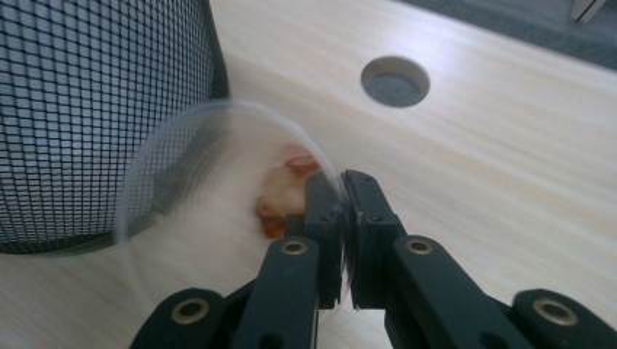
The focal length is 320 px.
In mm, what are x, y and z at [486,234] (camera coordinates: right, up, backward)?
(102, -35, -179)

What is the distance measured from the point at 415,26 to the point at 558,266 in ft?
0.640

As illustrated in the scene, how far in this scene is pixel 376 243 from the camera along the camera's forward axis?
0.077 metres

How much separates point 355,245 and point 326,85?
0.557 feet

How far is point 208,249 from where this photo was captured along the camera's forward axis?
0.574ft

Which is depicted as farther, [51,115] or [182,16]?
[182,16]

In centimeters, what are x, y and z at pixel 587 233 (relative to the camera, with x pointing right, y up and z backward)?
(15.9, -3.4, -17.9)

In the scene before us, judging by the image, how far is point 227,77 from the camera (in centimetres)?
21.1

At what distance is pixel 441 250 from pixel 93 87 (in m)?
0.126

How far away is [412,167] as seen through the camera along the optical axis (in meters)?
0.198

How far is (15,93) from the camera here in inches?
3.81

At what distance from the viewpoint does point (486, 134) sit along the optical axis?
0.209 meters

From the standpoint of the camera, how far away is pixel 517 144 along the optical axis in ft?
0.672

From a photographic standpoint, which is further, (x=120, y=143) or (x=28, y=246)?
(x=28, y=246)

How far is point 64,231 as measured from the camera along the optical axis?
15.3 cm

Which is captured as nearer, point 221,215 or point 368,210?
point 368,210

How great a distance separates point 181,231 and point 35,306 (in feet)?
0.270
